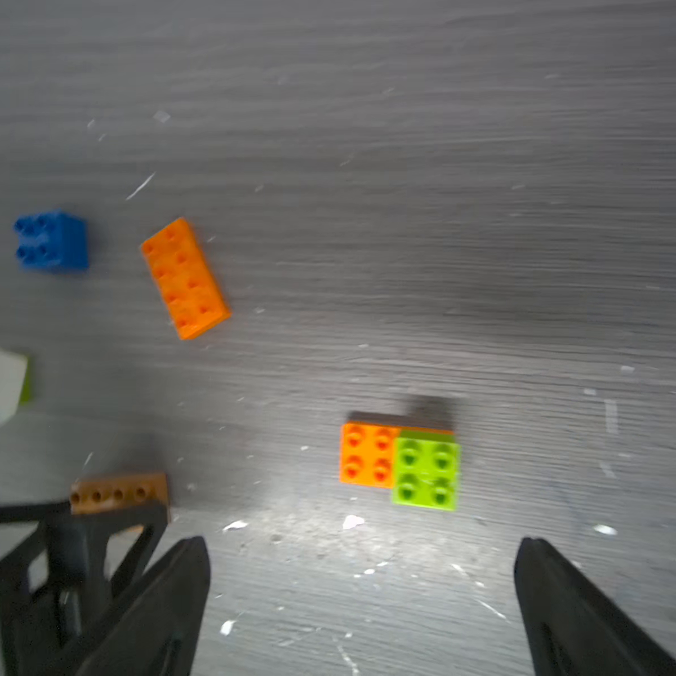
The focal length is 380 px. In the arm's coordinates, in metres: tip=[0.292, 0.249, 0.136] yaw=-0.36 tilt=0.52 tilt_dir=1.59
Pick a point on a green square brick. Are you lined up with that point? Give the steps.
Green square brick: at (428, 452)
Spot straight below the gripper: (415, 454)
Error right in the image ≈ 0.005 m
Error up in the image ≈ 0.000 m
Image right, in the arm's axes = (cos(yaw), sin(yaw)) = (cos(-0.36), sin(-0.36)) = (0.936, -0.352)
Image up, in the arm's axes = (-sin(yaw), cos(yaw)) = (0.352, 0.936)
Move = error right · image right + error up · image up = 0.005 · (0.936, -0.352) + 0.000 · (0.352, 0.936) = (0.005, -0.002) m
Goal = tip + move = (0.292, 0.249) + (0.005, -0.002) = (0.297, 0.247) m
Distance to move = √(0.005² + (-0.002)²) = 0.005 m
Lined up (within 0.02 m)? 0.005 < 0.02, so yes
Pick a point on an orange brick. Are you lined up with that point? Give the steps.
Orange brick: at (183, 278)
Spot straight below the gripper: (415, 454)
Error right in the image ≈ -0.143 m
Error up in the image ≈ 0.087 m
Image right, in the arm's axes = (cos(yaw), sin(yaw)) = (cos(-0.36), sin(-0.36)) = (0.936, -0.352)
Image up, in the arm's axes = (-sin(yaw), cos(yaw)) = (0.352, 0.936)
Move = error right · image right + error up · image up = -0.143 · (0.936, -0.352) + 0.087 · (0.352, 0.936) = (-0.103, 0.132) m
Goal = tip + move = (0.292, 0.249) + (-0.103, 0.132) = (0.189, 0.381) m
Distance to move = √((-0.103)² + 0.132²) = 0.167 m
Lined up (within 0.02 m)? 0.167 ≥ 0.02, so no
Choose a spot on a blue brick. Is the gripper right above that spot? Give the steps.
Blue brick: at (52, 247)
Spot straight below the gripper: (415, 454)
Error right in the image ≈ -0.230 m
Error up in the image ≈ 0.107 m
Image right, in the arm's axes = (cos(yaw), sin(yaw)) = (cos(-0.36), sin(-0.36)) = (0.936, -0.352)
Image up, in the arm's axes = (-sin(yaw), cos(yaw)) = (0.352, 0.936)
Move = error right · image right + error up · image up = -0.230 · (0.936, -0.352) + 0.107 · (0.352, 0.936) = (-0.178, 0.181) m
Goal = tip + move = (0.292, 0.249) + (-0.178, 0.181) = (0.114, 0.430) m
Distance to move = √((-0.178)² + 0.181²) = 0.254 m
Lined up (within 0.02 m)? 0.254 ≥ 0.02, so no
